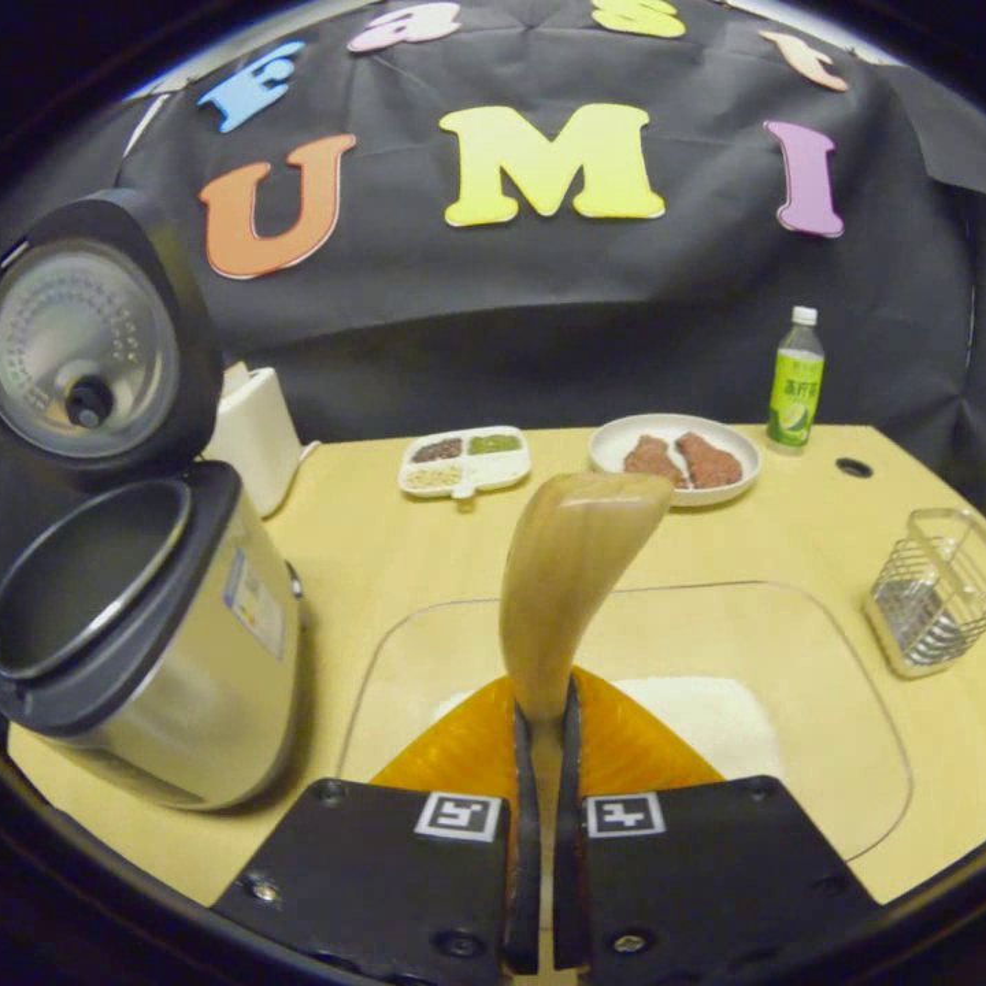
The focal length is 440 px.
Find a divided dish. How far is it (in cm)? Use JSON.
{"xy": [466, 462], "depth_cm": 54.1}
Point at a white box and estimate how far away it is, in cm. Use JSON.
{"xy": [254, 432], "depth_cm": 41.7}
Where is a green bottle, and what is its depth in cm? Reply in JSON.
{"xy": [796, 377], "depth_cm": 46.6}
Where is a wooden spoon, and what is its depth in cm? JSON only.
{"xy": [573, 577], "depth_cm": 8.8}
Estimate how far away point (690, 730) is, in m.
0.228
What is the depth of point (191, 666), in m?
0.142
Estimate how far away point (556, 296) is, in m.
0.647
